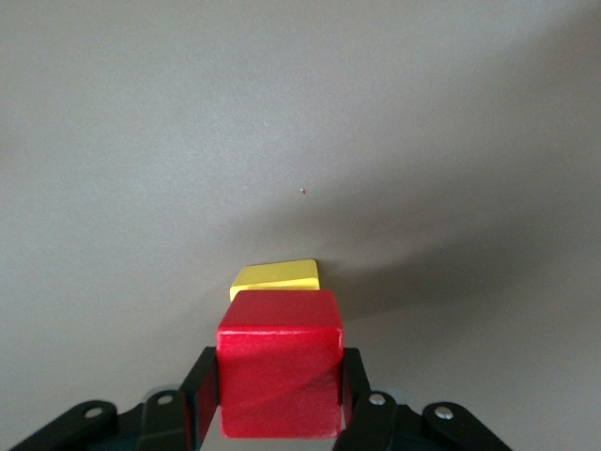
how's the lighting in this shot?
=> a bit dim, with soft shadows
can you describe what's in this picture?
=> a black gripper is holding a red block between its two jaws. a yellow block sits just beyond it, partly hidden by the red one. the surface around them is plain grey and mostly empty, with a soft shadow stretching off to the right.
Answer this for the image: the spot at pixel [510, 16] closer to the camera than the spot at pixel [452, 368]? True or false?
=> True.
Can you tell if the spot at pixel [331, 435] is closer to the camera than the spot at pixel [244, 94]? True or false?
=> True.
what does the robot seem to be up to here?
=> probably stacking or placing blocks
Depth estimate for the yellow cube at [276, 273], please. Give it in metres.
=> 0.221 m.
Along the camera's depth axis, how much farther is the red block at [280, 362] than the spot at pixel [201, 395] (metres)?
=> 0.024 m.
